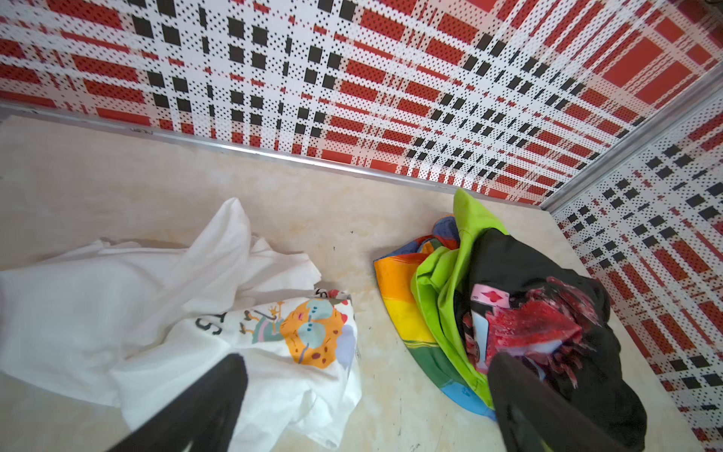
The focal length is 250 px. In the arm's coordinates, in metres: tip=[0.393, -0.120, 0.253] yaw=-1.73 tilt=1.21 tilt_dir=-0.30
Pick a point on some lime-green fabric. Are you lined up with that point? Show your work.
Lime-green fabric: at (440, 274)
Spot straight below the gripper: (291, 424)
Offset right in the picture ≈ 0.171 m
Offset up in the picture ≈ 0.157 m
Picture right, in the arm's axes = (cos(yaw), sin(yaw)) = (cos(-1.73), sin(-1.73)) = (-0.159, -0.987)
Picture up, in the arm's axes = (-sin(yaw), cos(yaw)) = (0.987, -0.159)
Move = offset right · picture right + offset up · picture up = 0.171 · (-0.159, -0.987) + 0.157 · (0.987, -0.159) = (0.128, -0.194) m
Goal = tip + move = (0.393, -0.120) + (0.128, -0.194) = (0.521, -0.314) m
Distance to move = √(0.128² + (-0.194)²) = 0.232 m
Lined up (within 0.02 m)? 0.232 ≥ 0.02, so no
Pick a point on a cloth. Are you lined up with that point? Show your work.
Cloth: at (94, 305)
Spot straight below the gripper: (291, 424)
Offset right in the picture ≈ -0.214 m
Offset up in the picture ≈ 0.094 m
Picture right, in the arm's axes = (cos(yaw), sin(yaw)) = (cos(-1.73), sin(-1.73)) = (-0.159, -0.987)
Picture up, in the arm's axes = (-sin(yaw), cos(yaw)) = (0.987, -0.159)
Move = offset right · picture right + offset up · picture up = -0.214 · (-0.159, -0.987) + 0.094 · (0.987, -0.159) = (0.127, 0.196) m
Goal = tip + move = (0.393, -0.120) + (0.127, 0.196) = (0.520, 0.076) m
Distance to move = √(0.127² + 0.196²) = 0.234 m
Lined up (within 0.02 m)? 0.234 ≥ 0.02, so no
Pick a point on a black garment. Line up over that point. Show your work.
Black garment: at (508, 266)
Spot straight below the gripper: (291, 424)
Offset right in the picture ≈ 0.228 m
Offset up in the picture ≈ 0.145 m
Picture right, in the arm's axes = (cos(yaw), sin(yaw)) = (cos(-1.73), sin(-1.73)) = (-0.159, -0.987)
Picture up, in the arm's axes = (-sin(yaw), cos(yaw)) = (0.987, -0.159)
Move = offset right · picture right + offset up · picture up = 0.228 · (-0.159, -0.987) + 0.145 · (0.987, -0.159) = (0.107, -0.248) m
Goal = tip + move = (0.393, -0.120) + (0.107, -0.248) = (0.500, -0.368) m
Distance to move = √(0.107² + (-0.248)²) = 0.270 m
Lined up to begin with (within 0.02 m)? 0.270 ≥ 0.02, so no
